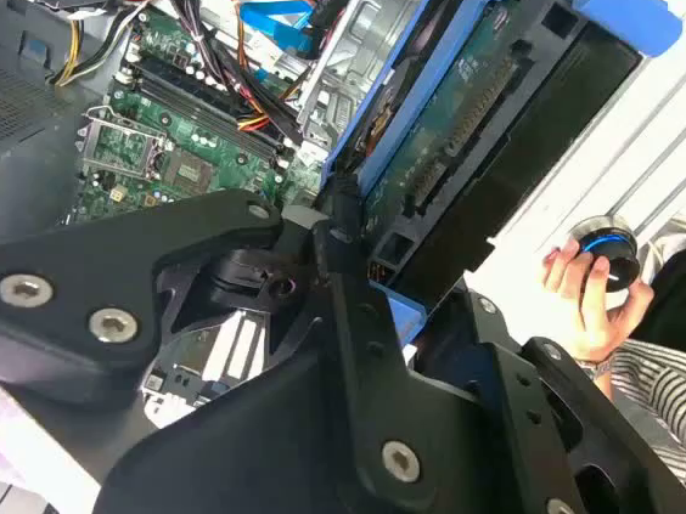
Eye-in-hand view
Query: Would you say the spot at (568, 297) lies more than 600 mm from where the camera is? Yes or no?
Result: no
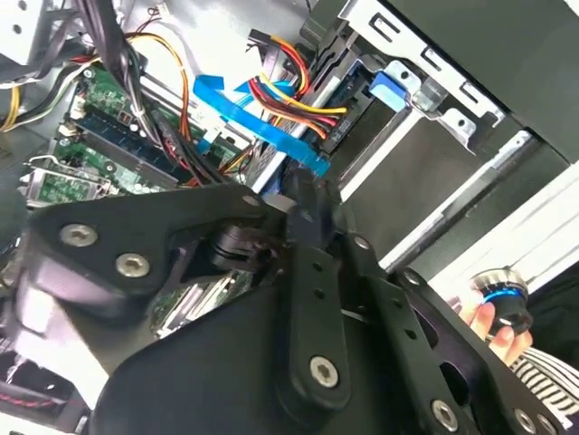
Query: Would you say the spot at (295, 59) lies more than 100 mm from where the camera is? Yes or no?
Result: yes
